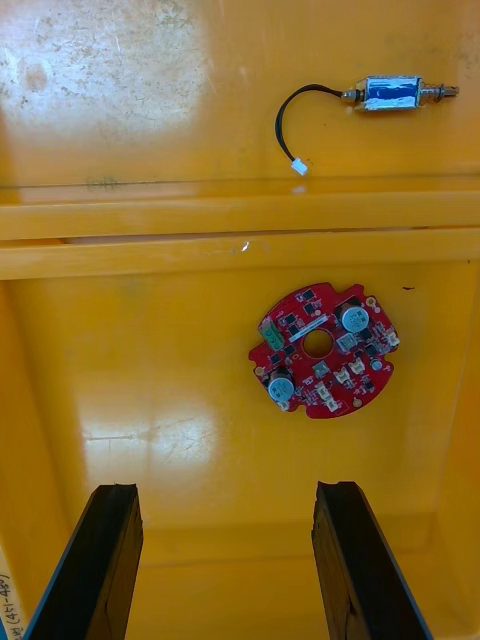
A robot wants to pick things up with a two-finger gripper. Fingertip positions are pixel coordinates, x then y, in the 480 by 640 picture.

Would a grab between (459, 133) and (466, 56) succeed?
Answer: No

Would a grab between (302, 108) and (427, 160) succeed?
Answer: No

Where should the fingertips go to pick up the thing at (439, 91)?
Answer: [[394, 133], [403, 56]]

